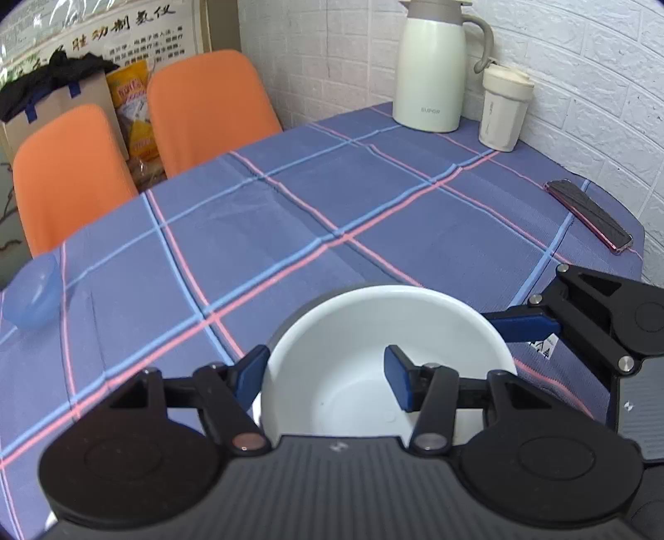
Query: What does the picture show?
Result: Black grippers at a white round container over a table with a blue plaid cloth, with a jug, a lidded cup, a phone and orange chairs around it.
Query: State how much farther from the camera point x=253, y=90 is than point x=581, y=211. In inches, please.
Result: 18.1
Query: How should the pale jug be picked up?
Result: Grip it by its handle and keep it upright in case there is liquid inside.
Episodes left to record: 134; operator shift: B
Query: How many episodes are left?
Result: 134 episodes
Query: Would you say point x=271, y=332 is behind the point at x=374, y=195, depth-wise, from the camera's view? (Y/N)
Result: N
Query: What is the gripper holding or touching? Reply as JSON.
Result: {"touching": "white round container"}
